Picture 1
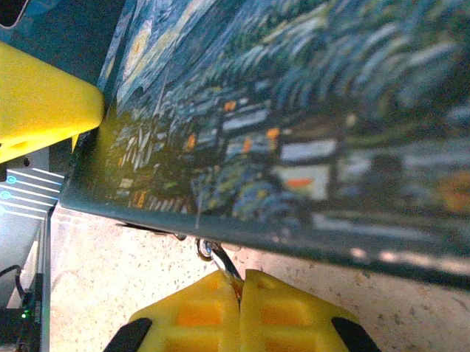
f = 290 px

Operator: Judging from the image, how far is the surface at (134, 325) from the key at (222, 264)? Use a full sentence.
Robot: The distance separating the surface at (134, 325) and the key at (222, 264) is roughly 1.4 inches.
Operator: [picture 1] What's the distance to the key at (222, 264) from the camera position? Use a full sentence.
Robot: The key at (222, 264) lies at roughly 3.6 inches from the camera.
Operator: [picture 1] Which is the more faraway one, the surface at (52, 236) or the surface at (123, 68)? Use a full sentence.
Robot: Between the surface at (52, 236) and the surface at (123, 68), the one lying at greater depth is the surface at (52, 236).
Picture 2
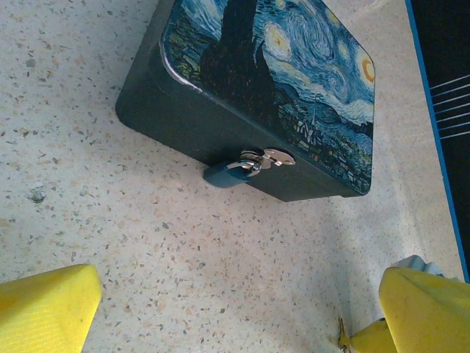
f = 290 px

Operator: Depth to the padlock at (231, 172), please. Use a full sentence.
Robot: From where the picture was taken, the padlock at (231, 172) is about 7.6 inches away.
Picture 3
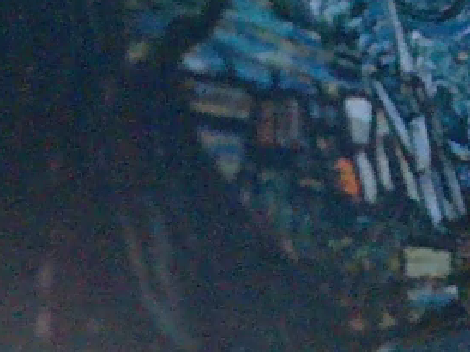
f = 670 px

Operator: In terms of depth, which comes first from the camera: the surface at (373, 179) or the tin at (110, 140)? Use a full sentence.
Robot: Weighing the surface at (373, 179) against the tin at (110, 140) for camera distance, the nearer is the tin at (110, 140).
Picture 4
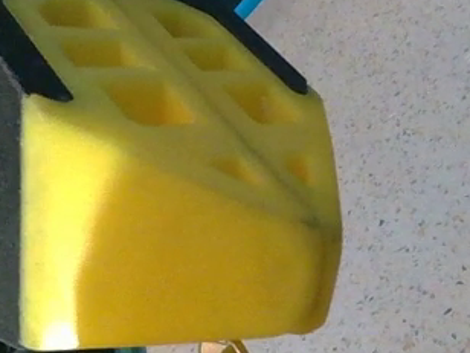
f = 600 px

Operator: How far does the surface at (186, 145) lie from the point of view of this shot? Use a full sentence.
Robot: Seen from the camera, the surface at (186, 145) lies at a depth of 2.9 inches.
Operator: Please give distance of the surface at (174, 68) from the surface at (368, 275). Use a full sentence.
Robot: Going straight from the surface at (174, 68) to the surface at (368, 275) covers 10.2 inches.
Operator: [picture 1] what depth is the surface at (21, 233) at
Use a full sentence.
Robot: The surface at (21, 233) sits 25.9 inches from the camera.
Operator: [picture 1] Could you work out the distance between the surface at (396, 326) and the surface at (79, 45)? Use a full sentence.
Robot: The real-world distance between the surface at (396, 326) and the surface at (79, 45) is approximately 28.2 inches.
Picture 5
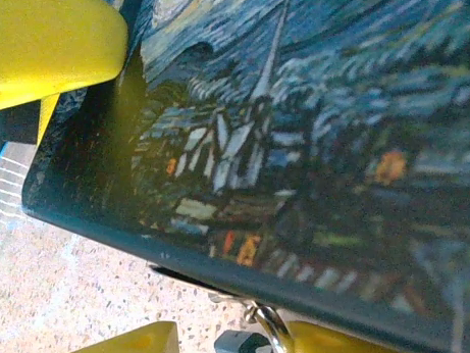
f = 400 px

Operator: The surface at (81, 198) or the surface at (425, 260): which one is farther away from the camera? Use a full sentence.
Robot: Between the surface at (81, 198) and the surface at (425, 260), the object deeper in the scene is the surface at (81, 198).
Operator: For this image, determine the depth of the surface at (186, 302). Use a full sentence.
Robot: In camera coordinates, the surface at (186, 302) has a depth of 6.4 inches.
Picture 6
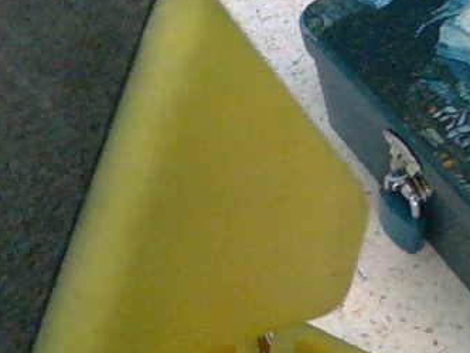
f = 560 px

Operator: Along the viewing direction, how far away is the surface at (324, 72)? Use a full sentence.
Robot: Relative to the camera, the surface at (324, 72) sits at a depth of 9.7 inches.
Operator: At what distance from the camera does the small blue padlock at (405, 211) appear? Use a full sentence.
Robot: The small blue padlock at (405, 211) appears at a camera distance of 9.2 inches.
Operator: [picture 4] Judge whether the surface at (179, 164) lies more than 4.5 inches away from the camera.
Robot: no
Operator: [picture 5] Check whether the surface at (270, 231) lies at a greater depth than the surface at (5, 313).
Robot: no
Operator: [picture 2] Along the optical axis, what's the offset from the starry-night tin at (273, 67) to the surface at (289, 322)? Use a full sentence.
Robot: With the starry-night tin at (273, 67) set to zero depth, the surface at (289, 322) sits at 3.1 inches.
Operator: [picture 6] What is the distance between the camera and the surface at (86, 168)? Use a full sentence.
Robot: The depth at the surface at (86, 168) is 1.7 inches.
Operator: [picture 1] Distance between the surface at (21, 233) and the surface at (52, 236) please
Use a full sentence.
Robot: The estimated distance from the surface at (52, 236) to the surface at (21, 233) is 7.8 inches.
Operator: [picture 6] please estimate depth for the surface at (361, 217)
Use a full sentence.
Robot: The z-distance from the camera to the surface at (361, 217) is 2.7 inches.
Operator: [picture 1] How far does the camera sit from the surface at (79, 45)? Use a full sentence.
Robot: Looking through the camera, the surface at (79, 45) is about 23.8 inches away.
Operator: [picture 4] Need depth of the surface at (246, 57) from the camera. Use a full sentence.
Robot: The z-distance from the camera to the surface at (246, 57) is 3.9 inches.
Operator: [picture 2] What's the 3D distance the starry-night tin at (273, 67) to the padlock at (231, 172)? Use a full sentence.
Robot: From the starry-night tin at (273, 67) to the padlock at (231, 172) it is 2.8 inches.
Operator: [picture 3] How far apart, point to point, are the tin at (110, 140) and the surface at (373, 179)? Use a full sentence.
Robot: A straight line from the tin at (110, 140) to the surface at (373, 179) would be 1.2 inches long.
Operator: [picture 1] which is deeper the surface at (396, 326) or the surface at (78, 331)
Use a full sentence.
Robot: Of the surface at (396, 326) and the surface at (78, 331), the camera is farther from the surface at (78, 331).
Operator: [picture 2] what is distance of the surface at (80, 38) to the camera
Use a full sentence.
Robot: The surface at (80, 38) has a depth from the camera of 6.7 inches.
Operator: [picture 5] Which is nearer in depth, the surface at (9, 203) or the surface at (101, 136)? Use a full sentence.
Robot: Of the surface at (101, 136) and the surface at (9, 203), the one nearer the lens is the surface at (101, 136).
